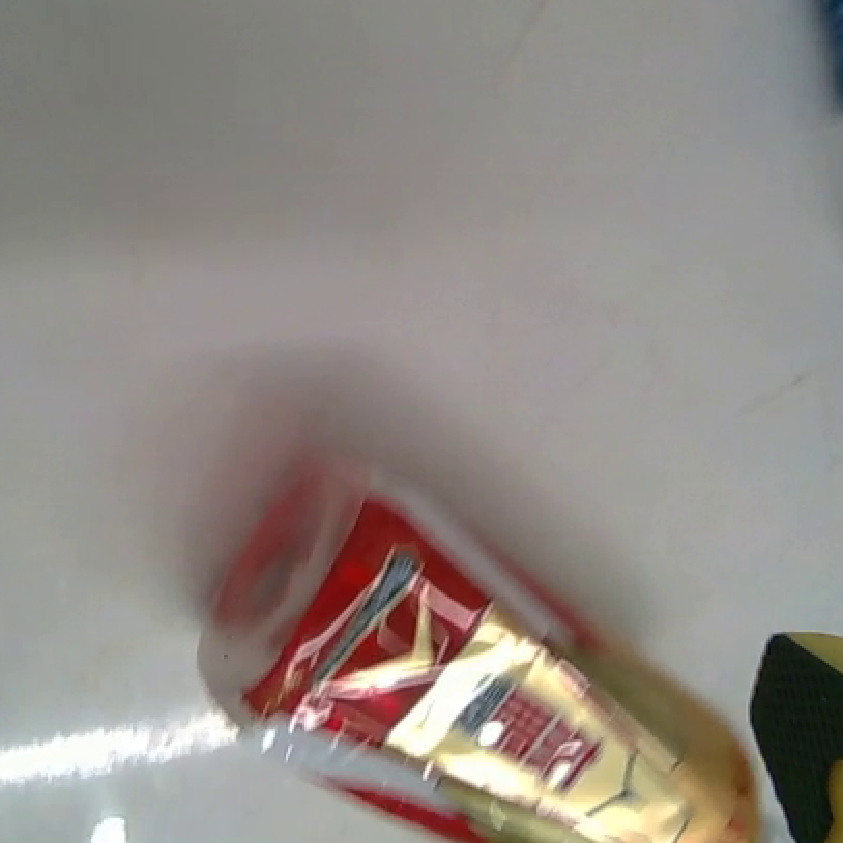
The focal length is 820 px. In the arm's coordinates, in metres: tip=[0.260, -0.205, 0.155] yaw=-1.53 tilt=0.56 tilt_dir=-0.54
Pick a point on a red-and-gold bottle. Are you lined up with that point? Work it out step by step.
Red-and-gold bottle: pixel (479, 705)
Going straight down, the gripper lands at: (188, 507)
Offset right in the picture ≈ 0.054 m
Offset up in the picture ≈ -0.038 m
Picture right, in the arm's axes = (cos(yaw), sin(yaw)) = (cos(-1.53), sin(-1.53)) = (0.041, -0.999)
Picture up, in the arm's axes = (-sin(yaw), cos(yaw)) = (0.999, 0.041)
Move = offset right × picture right + offset up × picture up = 0.054 × (0.041, -0.999) + (-0.038) × (0.999, 0.041) = (-0.036, -0.056) m
Target = tip + move = (0.260, -0.205) + (-0.036, -0.056) = (0.224, -0.261) m
Distance to move = √((-0.036)² + (-0.056)²) = 0.067 m
Lined up (within 0.02 m)? 0.067 ≥ 0.02, so no
